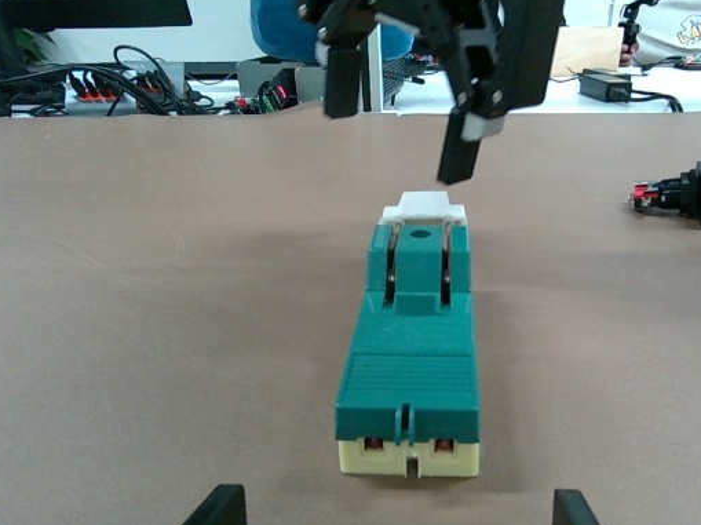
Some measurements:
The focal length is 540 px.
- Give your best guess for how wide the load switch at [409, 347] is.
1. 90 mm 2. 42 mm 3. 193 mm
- 2
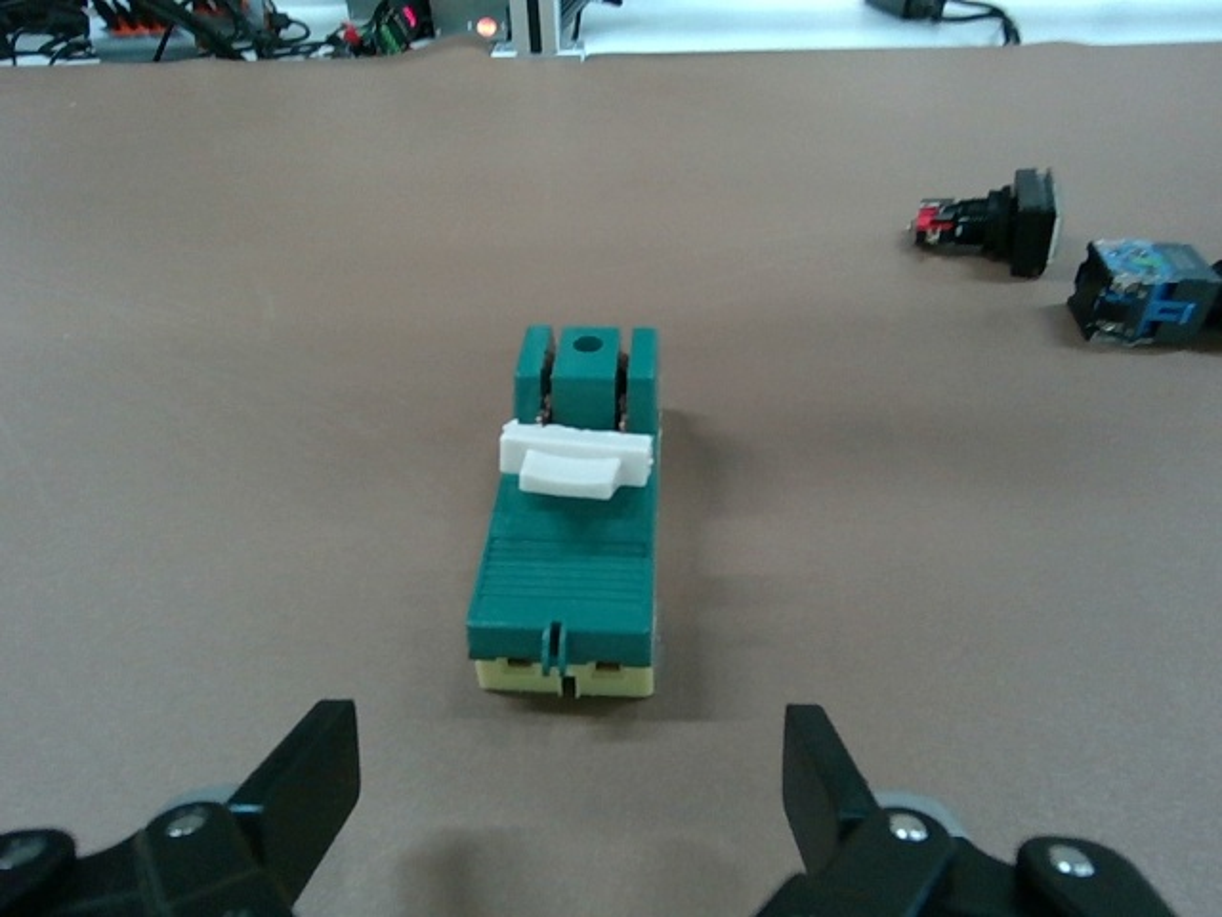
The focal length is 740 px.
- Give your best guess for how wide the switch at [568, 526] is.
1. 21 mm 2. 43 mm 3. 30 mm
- 2
